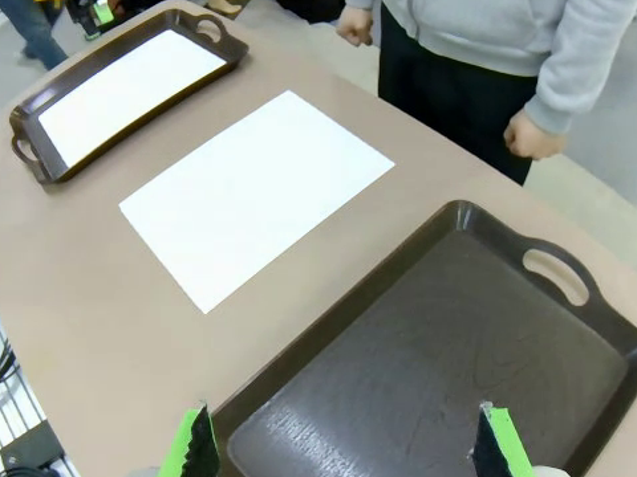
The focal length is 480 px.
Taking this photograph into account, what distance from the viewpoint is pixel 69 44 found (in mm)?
2485

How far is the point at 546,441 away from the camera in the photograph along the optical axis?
387mm

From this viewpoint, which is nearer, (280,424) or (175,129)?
(280,424)

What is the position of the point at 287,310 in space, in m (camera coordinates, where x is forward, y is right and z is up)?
(0.500, -0.033, -0.075)

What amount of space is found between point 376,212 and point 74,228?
0.399 meters

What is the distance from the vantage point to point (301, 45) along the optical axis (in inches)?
89.96

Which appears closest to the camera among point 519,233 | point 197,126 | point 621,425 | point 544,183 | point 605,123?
point 621,425

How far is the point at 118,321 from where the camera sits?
51.2cm

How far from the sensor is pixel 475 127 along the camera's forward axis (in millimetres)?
805

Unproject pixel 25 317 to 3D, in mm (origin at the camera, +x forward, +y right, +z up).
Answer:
(528, -374, -93)

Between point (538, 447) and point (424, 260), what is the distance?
228mm

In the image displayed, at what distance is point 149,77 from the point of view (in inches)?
29.84

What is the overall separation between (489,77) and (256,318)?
52.7 cm

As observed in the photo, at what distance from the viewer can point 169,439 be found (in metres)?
0.432

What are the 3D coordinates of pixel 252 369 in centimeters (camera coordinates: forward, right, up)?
(46.7, -6.7, -13.0)

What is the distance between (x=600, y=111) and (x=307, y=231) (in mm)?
1972

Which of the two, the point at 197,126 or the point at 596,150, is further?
the point at 596,150

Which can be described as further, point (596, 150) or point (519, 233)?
point (596, 150)

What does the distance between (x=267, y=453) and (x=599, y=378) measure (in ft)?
1.109

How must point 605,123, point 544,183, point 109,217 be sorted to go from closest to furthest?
1. point 109,217
2. point 544,183
3. point 605,123

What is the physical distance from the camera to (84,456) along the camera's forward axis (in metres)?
0.427

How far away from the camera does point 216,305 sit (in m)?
0.511

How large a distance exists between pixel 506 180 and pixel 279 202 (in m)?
0.283
